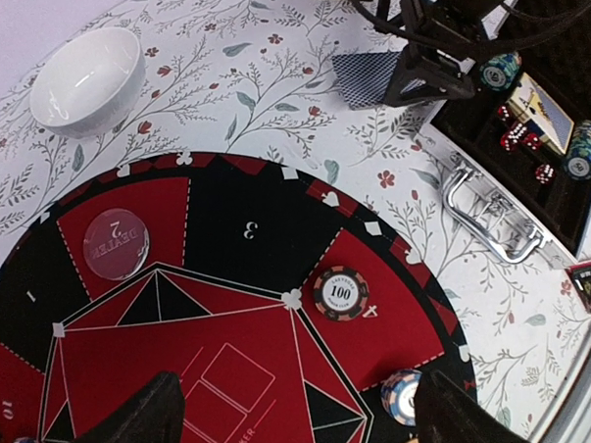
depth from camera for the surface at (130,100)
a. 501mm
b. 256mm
b.
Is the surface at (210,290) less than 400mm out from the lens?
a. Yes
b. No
a.
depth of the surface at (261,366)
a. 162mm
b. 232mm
b.
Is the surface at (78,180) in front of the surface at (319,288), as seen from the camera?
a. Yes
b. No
b.
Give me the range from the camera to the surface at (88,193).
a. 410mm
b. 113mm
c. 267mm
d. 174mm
c.
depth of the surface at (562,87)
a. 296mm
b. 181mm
a.
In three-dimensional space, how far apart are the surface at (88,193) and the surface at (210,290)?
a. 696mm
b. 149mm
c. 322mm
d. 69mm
b.
